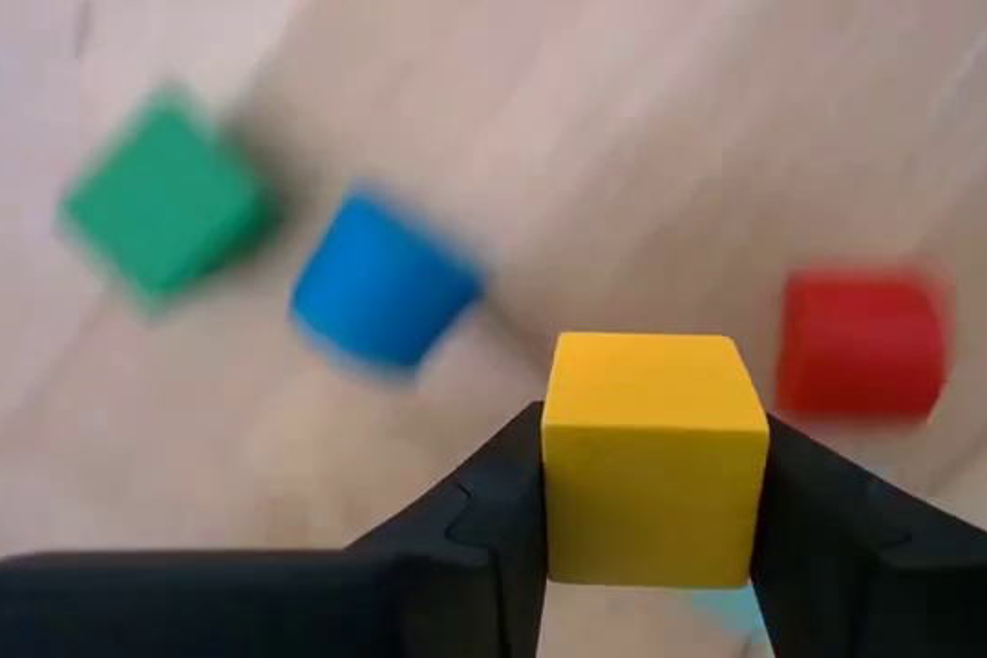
- In a copy of this image mirrored top-to-bottom, is the yellow cube located at [655, 419] to the left or right of the red block located at [861, 353]?
- Left
- If y counts upward from the bottom of the image, does min(y of the yellow cube located at [655, 419], y of the blue block located at [386, 289]) equal the y of the yellow cube located at [655, 419]?
- Yes
- If the blue block located at [386, 289] tows the green cube located at [167, 209] behind it, which way is the pair heading in the image, left or right?
- Right
- Scanning the picture right to left like Arabic text, which would you reach first, the green cube located at [167, 209] or the yellow cube located at [655, 419]?
- The yellow cube
